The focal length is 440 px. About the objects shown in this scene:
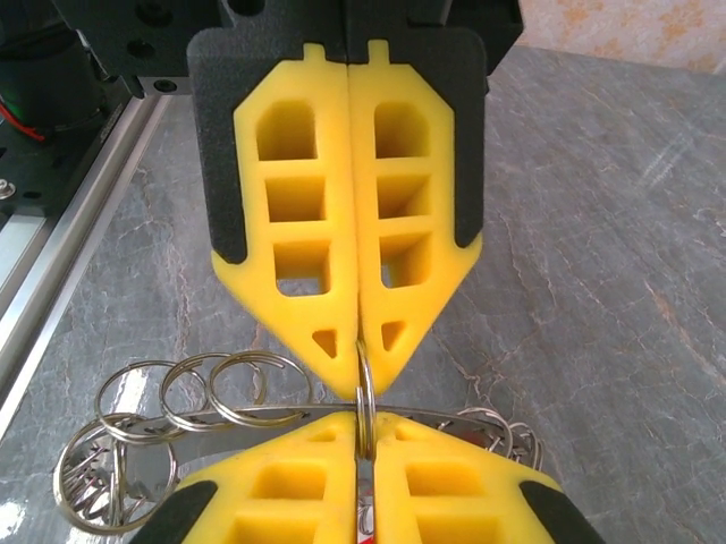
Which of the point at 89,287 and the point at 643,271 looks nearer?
the point at 89,287

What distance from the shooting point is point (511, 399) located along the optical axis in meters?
0.258

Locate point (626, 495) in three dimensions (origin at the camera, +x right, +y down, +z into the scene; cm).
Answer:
(13.8, 12.1, 23.4)

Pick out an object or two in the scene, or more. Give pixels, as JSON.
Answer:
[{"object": "keyring", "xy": [272, 410]}]

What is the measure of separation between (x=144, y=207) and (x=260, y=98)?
0.890 ft

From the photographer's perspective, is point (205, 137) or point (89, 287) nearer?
point (205, 137)

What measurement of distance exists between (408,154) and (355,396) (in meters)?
0.049

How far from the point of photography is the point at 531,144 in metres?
0.417

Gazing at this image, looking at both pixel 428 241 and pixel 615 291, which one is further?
pixel 615 291

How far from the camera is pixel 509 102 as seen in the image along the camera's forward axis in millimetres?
458

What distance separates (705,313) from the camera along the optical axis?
0.319 m

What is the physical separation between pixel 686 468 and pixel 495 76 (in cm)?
40.6

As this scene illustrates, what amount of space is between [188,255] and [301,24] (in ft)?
0.788

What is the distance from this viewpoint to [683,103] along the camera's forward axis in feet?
1.674

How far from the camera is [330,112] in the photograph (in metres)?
0.077

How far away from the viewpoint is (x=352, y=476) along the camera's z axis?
0.067m

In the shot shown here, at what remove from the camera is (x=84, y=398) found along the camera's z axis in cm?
22.6

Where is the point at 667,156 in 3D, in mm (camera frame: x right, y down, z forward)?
(299, -111, 438)
